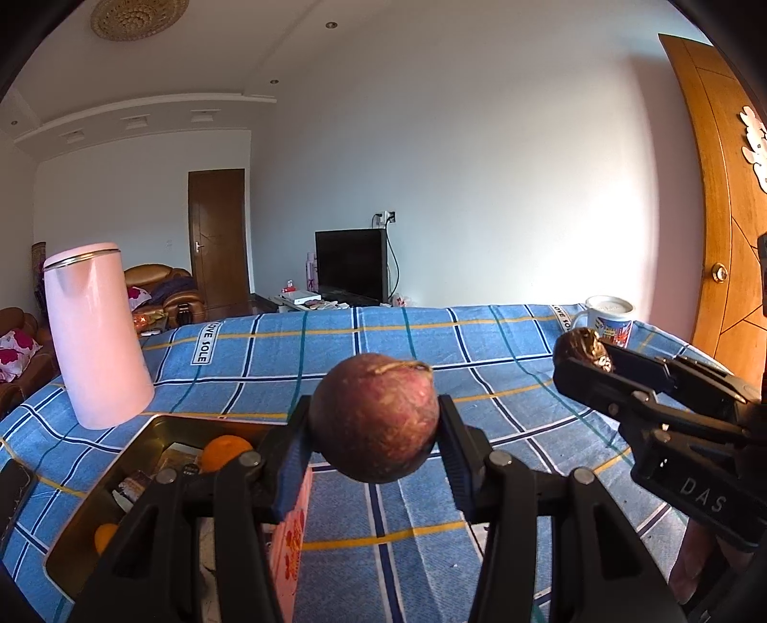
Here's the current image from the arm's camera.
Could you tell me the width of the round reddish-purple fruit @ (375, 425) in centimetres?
4.4 centimeters

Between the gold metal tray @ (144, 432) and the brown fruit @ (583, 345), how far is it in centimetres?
32.0 centimeters

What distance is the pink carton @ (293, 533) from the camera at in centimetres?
13.9 centimeters

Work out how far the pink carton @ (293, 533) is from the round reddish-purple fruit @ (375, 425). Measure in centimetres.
11.9 centimeters

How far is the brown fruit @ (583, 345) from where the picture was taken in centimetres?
12.0 centimeters

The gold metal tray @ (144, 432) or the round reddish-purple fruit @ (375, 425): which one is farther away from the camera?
the gold metal tray

